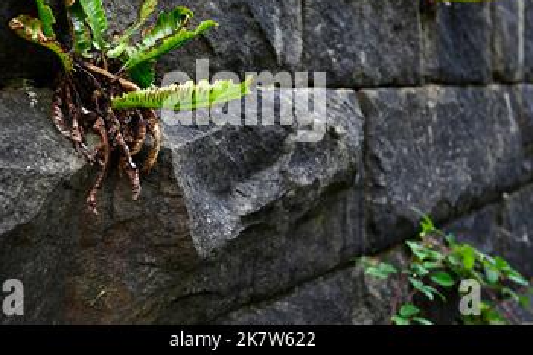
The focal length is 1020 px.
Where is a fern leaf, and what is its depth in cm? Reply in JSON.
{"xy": [185, 95], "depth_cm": 126.3}
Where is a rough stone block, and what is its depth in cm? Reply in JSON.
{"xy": [227, 218], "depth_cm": 145.8}
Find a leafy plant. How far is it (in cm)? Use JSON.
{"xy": [113, 64], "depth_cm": 134.2}
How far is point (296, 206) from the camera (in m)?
1.595
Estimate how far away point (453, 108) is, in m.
2.128
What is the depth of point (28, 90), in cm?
128.8
